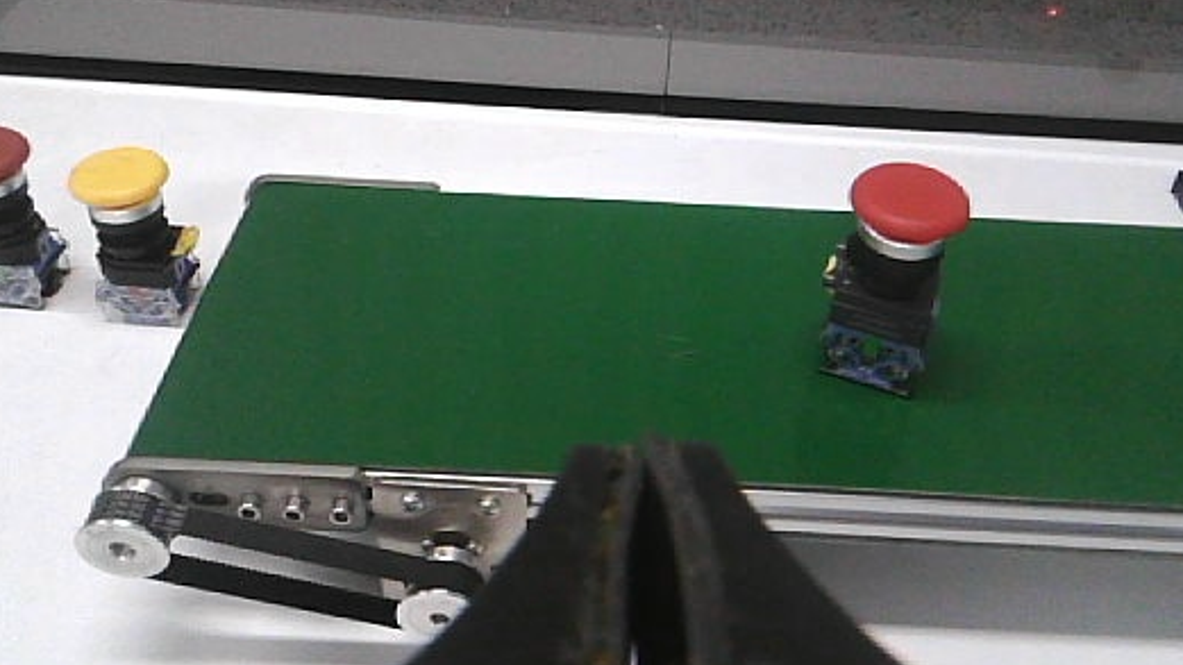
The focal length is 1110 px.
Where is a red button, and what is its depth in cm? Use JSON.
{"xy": [904, 266], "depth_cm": 36.4}
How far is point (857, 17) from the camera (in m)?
0.606
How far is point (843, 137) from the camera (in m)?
0.644
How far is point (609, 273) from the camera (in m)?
0.435
